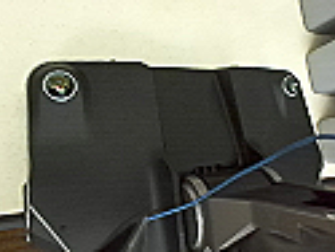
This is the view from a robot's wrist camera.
depth of the point at (223, 22): 94cm
real distance the point at (269, 173) to the point at (223, 22): 71cm
estimated depth of the point at (261, 159): 52cm
camera depth of the point at (167, 213): 39cm
distance to the point at (223, 223) minus distance to the point at (304, 207): 10cm
the point at (269, 173) camera range: 42cm
